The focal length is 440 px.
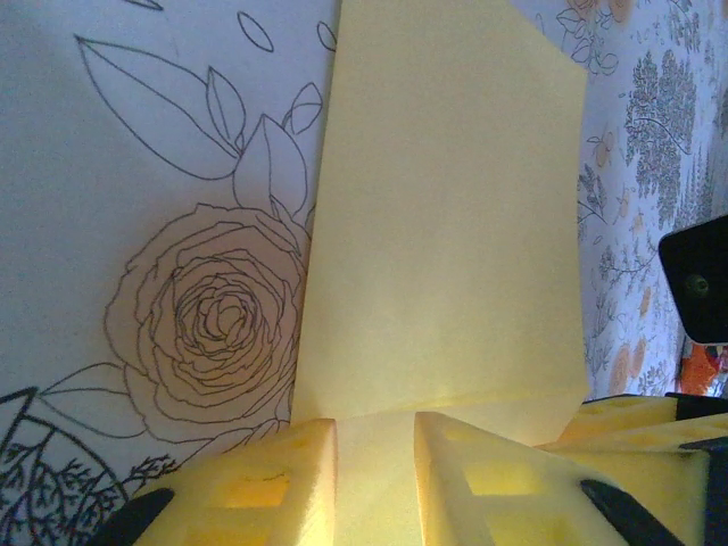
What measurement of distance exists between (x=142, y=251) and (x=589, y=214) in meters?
0.183

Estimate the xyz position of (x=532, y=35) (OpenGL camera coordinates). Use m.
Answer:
(0.051, 0.074, -0.136)

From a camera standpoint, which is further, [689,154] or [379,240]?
[689,154]

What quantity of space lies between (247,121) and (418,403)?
0.080 metres

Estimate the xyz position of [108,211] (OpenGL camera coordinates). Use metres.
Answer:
(-0.036, 0.009, -0.061)

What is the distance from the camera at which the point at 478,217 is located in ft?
0.412

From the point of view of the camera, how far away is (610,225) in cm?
21.3

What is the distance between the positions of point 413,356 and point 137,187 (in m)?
0.074

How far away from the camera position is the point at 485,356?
0.454 feet

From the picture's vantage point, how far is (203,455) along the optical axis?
0.251 feet

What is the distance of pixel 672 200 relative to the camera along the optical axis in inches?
11.86

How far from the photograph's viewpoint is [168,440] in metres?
0.072

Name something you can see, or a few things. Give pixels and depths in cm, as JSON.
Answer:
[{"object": "sheet", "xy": [445, 228], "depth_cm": 11.5}]

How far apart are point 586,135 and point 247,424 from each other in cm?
16.8

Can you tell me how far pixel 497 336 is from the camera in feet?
0.467

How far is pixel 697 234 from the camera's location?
153mm

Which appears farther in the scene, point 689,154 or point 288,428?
point 689,154

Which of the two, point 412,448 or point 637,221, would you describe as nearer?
point 412,448
